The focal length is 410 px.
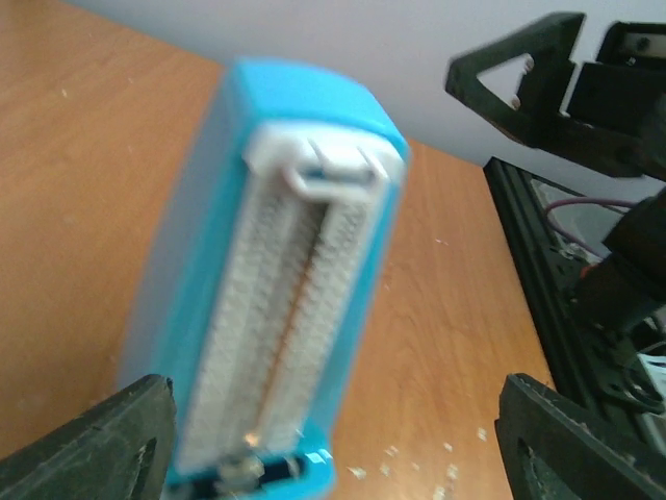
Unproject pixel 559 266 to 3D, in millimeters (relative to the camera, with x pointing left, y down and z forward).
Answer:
(-254, 16, 446)

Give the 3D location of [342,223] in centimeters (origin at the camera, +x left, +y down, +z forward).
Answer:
(-0.3, -0.6, 9.1)

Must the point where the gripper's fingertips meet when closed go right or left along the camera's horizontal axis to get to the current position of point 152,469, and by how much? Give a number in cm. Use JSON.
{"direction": "left", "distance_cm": 3.8}

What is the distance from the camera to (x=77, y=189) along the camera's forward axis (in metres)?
0.310

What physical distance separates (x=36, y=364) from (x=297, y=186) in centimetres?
21.4

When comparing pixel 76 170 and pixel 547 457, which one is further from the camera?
pixel 76 170

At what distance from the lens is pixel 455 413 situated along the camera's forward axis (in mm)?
284

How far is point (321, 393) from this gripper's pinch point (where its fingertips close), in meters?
0.047

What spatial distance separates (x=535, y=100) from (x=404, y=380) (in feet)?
0.641

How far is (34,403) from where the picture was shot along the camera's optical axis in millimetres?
201

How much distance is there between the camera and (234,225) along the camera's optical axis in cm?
8.6

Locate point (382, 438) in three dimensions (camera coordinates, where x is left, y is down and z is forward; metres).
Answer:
(-0.033, 0.116, 0.252)

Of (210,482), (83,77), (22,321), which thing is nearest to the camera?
(210,482)

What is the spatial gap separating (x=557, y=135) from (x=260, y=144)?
0.206 m

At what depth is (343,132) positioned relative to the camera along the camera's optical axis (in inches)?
3.22

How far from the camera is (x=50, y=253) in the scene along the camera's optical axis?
0.263 m

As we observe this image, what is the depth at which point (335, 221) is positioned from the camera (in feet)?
0.296

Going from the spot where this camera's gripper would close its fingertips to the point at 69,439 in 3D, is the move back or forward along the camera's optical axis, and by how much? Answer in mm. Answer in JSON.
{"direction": "back", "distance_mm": 32}

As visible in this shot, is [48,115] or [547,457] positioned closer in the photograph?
[547,457]

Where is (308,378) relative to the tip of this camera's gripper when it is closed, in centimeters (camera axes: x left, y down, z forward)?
(0.8, 0.5, 3.3)

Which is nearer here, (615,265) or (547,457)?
(547,457)

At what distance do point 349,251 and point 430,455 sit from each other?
210mm

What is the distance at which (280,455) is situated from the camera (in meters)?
0.154

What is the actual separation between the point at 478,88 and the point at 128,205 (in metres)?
0.262

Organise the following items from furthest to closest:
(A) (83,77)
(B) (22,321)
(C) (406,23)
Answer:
1. (C) (406,23)
2. (A) (83,77)
3. (B) (22,321)

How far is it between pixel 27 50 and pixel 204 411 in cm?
48.3

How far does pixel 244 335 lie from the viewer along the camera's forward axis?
0.106 m
